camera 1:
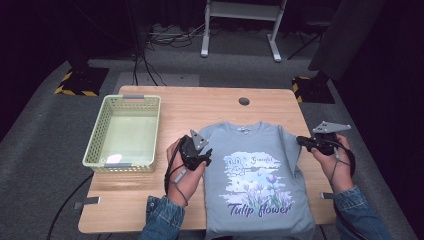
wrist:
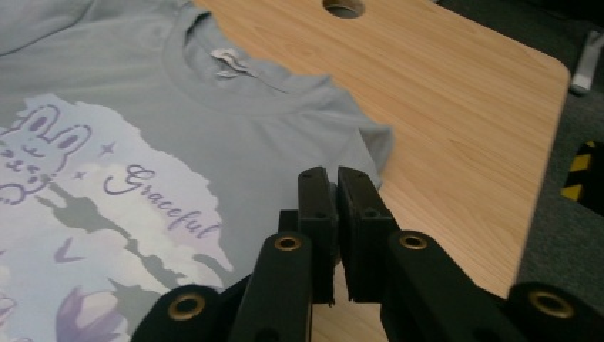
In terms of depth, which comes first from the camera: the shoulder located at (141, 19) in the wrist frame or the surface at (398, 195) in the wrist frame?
The surface at (398, 195) in the wrist frame.
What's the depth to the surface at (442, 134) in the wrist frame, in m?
Estimated at 0.272 meters.
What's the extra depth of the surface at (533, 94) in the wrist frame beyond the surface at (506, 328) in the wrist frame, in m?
Approximately 0.266 meters.
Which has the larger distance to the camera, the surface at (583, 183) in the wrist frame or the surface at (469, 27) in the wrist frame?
The surface at (583, 183) in the wrist frame is further.
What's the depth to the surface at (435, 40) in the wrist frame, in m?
Depth: 0.340 meters.
